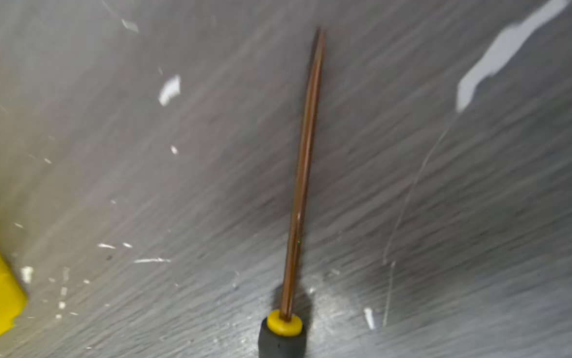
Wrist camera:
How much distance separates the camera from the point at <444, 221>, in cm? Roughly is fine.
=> 11 centimetres.
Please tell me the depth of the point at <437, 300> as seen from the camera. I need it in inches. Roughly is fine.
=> 5 inches.
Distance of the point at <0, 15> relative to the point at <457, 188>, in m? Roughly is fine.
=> 0.20 metres.
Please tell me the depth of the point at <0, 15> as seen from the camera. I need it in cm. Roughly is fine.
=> 14 centimetres.
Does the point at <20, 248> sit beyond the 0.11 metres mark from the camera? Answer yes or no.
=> Yes.
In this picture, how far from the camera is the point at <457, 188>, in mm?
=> 109 millimetres.
